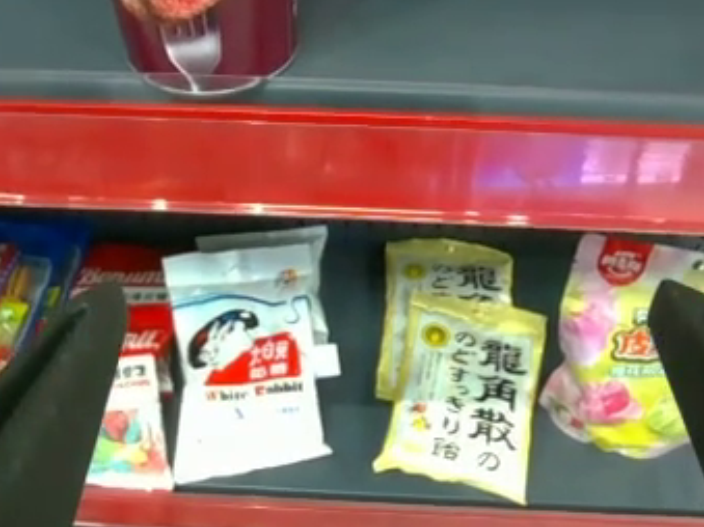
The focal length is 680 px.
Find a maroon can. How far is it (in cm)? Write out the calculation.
Pixel: (206, 5)
Endpoints: (121, 25), (293, 25)
Span in pixels = 293 − 121 = 172 px
True span ≈ 6.0 cm
Depth = focal length × true span ÷ span in pixels = 680 × 6.0 ÷ 172 = 23.7 cm
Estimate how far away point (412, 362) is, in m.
0.638
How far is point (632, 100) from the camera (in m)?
0.247
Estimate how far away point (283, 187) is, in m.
0.258
